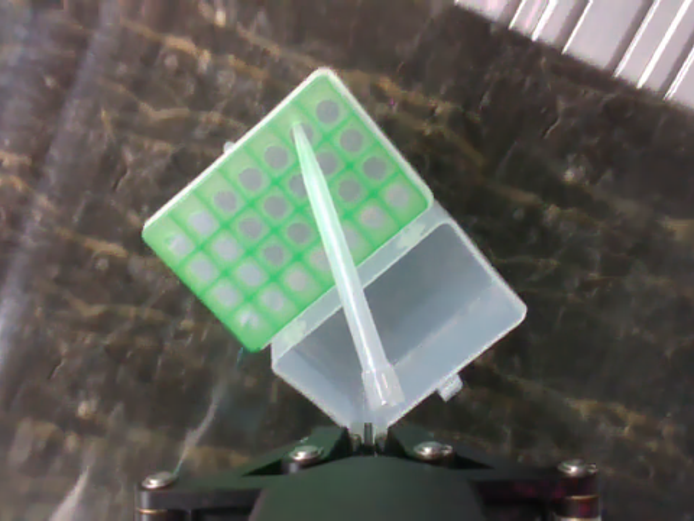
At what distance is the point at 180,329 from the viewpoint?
18.47 inches

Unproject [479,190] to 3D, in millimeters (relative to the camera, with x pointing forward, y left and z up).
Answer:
(483, -99, 52)

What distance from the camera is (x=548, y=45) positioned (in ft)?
1.594

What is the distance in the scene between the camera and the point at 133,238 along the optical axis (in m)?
0.466

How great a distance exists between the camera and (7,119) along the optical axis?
0.459 meters

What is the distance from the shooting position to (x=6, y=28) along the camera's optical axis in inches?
18.00

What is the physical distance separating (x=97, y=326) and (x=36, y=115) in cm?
15.0

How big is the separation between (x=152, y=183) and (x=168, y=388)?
14.5 cm

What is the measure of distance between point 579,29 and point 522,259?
18.0 centimetres

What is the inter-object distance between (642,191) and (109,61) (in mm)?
402

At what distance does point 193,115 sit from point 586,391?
355 millimetres

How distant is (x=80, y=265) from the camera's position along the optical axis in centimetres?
46.4

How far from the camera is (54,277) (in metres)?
0.462

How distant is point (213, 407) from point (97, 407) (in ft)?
0.256

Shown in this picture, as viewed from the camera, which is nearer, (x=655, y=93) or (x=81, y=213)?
(x=81, y=213)

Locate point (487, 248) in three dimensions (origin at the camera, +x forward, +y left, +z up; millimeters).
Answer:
(485, -106, 9)

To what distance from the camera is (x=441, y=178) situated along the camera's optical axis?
1.578 feet

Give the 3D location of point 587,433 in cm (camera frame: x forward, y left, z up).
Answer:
(49.2, -18.3, -13.2)

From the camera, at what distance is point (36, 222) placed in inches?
18.15
